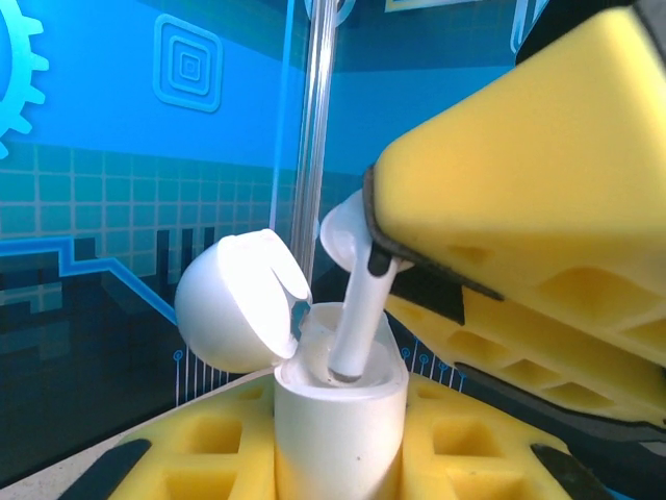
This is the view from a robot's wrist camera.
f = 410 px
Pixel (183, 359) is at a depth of 674mm.
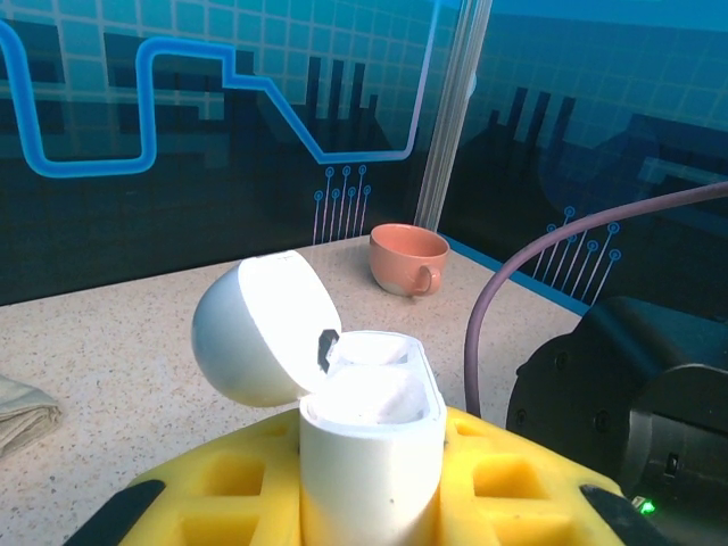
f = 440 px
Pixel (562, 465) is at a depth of 64mm.
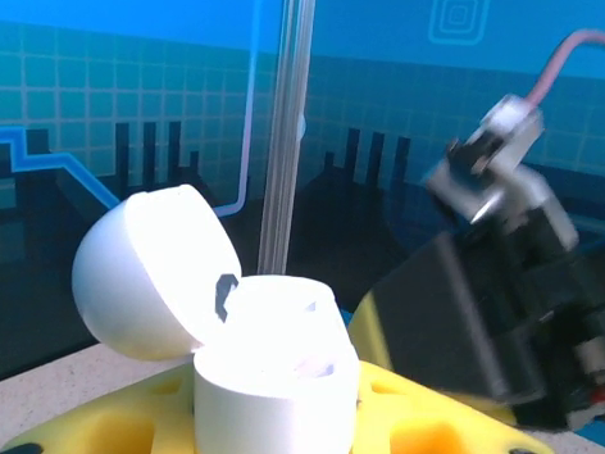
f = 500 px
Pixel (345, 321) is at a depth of 826mm.
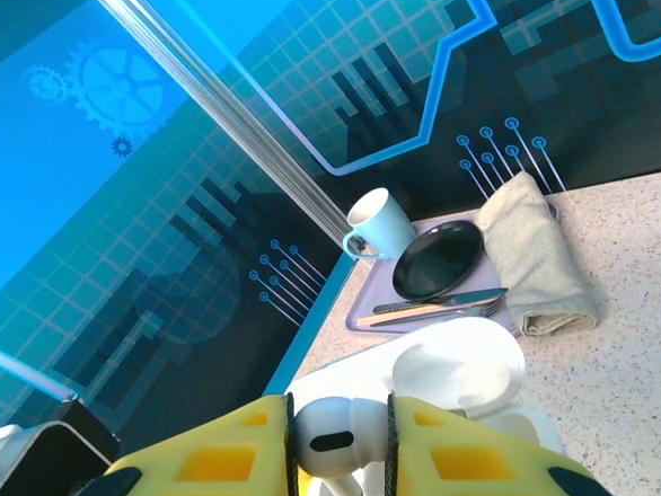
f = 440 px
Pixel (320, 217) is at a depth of 883mm.
